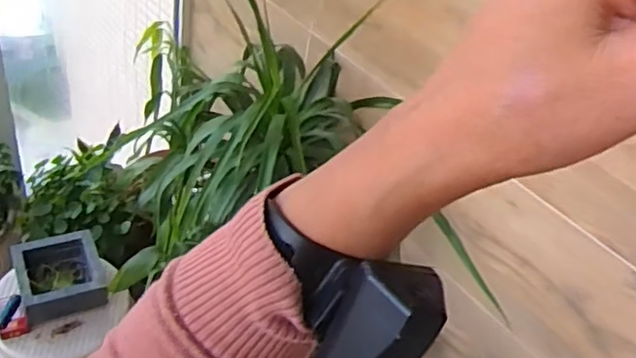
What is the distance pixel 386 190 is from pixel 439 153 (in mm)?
24

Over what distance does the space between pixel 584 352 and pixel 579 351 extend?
1.1 centimetres

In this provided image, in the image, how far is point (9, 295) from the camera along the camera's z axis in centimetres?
121.7

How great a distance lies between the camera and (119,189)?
150.5 centimetres

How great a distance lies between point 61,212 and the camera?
145.9 cm

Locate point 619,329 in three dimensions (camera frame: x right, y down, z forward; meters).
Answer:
(0.467, 0.235, 1.051)

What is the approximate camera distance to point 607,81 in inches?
7.71

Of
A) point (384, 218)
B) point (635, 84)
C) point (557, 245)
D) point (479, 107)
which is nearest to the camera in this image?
point (635, 84)

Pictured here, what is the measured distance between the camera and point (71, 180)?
1518 millimetres

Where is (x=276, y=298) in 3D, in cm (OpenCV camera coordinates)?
(-1.7, 4.9, 26.0)

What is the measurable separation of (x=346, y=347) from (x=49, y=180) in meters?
1.48

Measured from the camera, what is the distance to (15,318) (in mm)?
1156

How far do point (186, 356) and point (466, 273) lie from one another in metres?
1.04

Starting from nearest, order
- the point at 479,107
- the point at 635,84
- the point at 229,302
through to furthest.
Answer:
the point at 635,84 < the point at 479,107 < the point at 229,302

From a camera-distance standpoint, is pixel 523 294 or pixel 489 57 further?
pixel 523 294

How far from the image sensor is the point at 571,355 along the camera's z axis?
3.845 feet

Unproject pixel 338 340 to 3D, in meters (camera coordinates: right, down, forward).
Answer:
(0.008, 0.063, 0.251)

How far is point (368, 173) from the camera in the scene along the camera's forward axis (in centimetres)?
24.1

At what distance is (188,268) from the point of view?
0.956ft

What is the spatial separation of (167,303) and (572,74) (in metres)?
0.19

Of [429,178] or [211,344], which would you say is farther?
[211,344]

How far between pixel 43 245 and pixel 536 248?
941 mm

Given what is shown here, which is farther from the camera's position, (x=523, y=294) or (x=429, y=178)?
(x=523, y=294)
